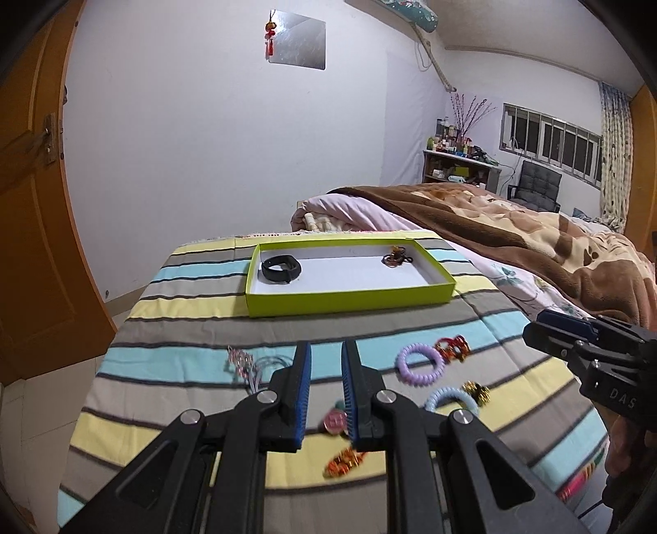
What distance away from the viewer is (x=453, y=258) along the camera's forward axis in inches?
17.36

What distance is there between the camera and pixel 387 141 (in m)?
1.760

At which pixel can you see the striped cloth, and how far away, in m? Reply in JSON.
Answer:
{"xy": [205, 287], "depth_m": 0.349}

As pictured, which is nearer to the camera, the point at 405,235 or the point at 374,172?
the point at 405,235

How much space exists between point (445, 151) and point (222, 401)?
2.689m

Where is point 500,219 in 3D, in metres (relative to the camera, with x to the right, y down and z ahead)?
(0.696, -0.249, 0.798)

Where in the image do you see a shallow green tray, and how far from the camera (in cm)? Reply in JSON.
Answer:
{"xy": [349, 304], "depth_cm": 30.3}

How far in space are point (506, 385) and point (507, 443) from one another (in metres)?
0.074

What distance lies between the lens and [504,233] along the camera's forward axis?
0.650 meters

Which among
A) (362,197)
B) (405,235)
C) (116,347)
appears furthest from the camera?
(362,197)

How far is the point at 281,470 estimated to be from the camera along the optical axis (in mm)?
149

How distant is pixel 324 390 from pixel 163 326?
0.215 metres

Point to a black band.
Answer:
[281,269]

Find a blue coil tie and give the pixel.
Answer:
[450,401]

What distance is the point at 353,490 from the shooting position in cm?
13.6

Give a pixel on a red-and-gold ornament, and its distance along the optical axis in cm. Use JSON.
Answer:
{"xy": [345, 462], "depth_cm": 15.4}

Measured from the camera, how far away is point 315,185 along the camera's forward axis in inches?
60.64

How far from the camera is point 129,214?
2.972 ft

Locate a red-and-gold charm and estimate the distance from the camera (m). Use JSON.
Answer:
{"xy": [453, 348], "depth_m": 0.254}

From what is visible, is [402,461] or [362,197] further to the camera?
[362,197]

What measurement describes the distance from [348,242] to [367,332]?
19.2cm

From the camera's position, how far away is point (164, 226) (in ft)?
3.462

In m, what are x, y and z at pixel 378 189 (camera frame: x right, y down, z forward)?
(0.185, -0.314, 0.804)
